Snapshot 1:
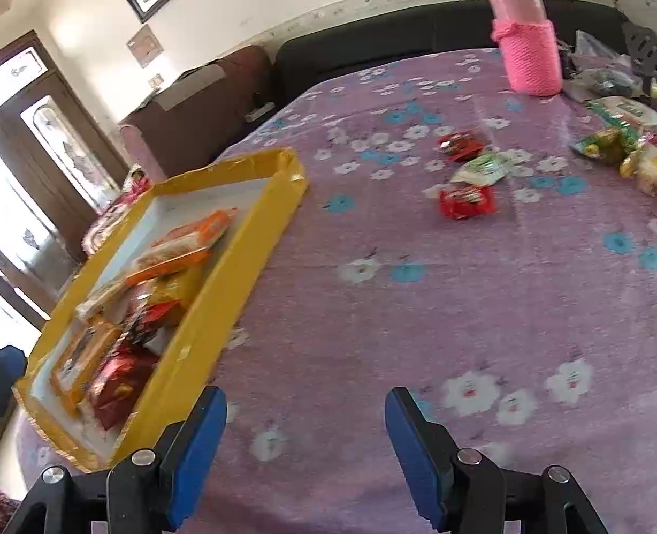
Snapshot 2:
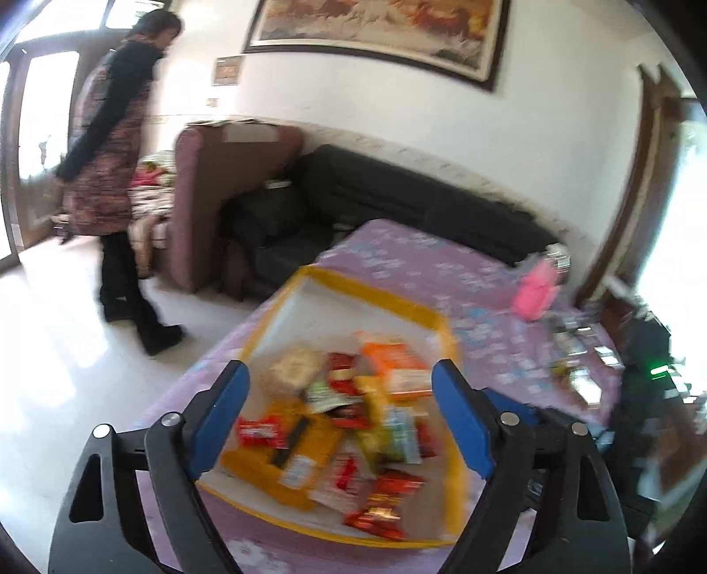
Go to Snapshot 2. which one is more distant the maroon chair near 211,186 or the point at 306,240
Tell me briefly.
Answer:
It would be the point at 306,240.
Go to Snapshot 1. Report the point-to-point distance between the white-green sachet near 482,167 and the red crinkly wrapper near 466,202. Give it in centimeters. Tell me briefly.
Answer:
It comes to 4.2 centimetres.
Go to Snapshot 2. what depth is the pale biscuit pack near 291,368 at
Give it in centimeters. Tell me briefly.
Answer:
Depth: 25.8 centimetres.
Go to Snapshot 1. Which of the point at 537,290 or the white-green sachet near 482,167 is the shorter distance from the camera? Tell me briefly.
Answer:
Going with the point at 537,290.
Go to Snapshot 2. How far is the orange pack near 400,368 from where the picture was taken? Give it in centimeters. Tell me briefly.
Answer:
Roughly 26.7 centimetres from the viewpoint.
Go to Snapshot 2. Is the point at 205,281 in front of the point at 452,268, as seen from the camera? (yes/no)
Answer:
No
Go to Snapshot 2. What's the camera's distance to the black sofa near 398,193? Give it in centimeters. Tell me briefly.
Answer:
Its depth is about 153.6 centimetres.
